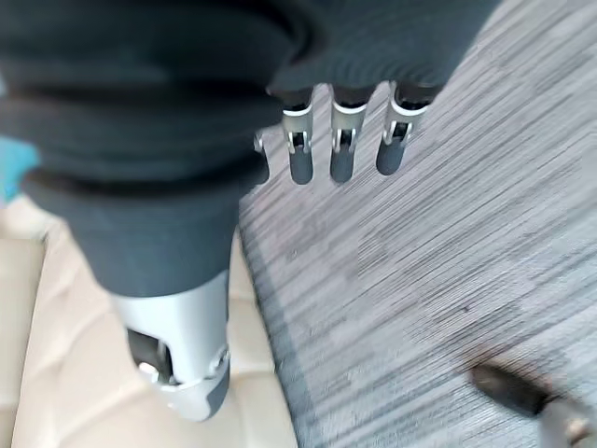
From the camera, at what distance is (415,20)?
0.203 feet

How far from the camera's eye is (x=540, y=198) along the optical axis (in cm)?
55.2

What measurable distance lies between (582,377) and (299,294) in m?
0.542

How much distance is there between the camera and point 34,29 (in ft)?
0.112

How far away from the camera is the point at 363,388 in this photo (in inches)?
25.06

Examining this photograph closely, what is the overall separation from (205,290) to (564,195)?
708mm

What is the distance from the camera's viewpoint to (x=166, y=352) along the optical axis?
68 millimetres

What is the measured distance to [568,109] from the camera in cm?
56.2

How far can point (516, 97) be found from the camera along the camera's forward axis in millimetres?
618

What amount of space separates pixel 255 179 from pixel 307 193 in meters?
0.808

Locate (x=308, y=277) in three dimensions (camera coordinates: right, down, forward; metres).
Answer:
(0.062, 0.104, 0.782)

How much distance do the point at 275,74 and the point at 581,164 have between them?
71.9 cm

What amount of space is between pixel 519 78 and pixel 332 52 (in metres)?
0.797

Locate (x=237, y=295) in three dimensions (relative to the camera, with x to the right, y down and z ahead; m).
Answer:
(-0.117, 0.139, 0.722)

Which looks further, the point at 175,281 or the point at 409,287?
the point at 409,287

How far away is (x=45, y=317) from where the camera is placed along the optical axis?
0.715 m

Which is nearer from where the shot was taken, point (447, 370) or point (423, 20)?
point (423, 20)

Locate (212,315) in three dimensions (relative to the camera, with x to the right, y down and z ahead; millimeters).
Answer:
(-18, 19, 74)

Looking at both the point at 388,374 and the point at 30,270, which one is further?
the point at 30,270

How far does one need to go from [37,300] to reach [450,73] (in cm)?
100.4

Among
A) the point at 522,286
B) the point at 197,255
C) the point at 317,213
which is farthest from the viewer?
the point at 317,213

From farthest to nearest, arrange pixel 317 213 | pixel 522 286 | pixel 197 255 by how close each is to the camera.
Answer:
1. pixel 317 213
2. pixel 522 286
3. pixel 197 255

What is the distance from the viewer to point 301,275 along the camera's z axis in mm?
795
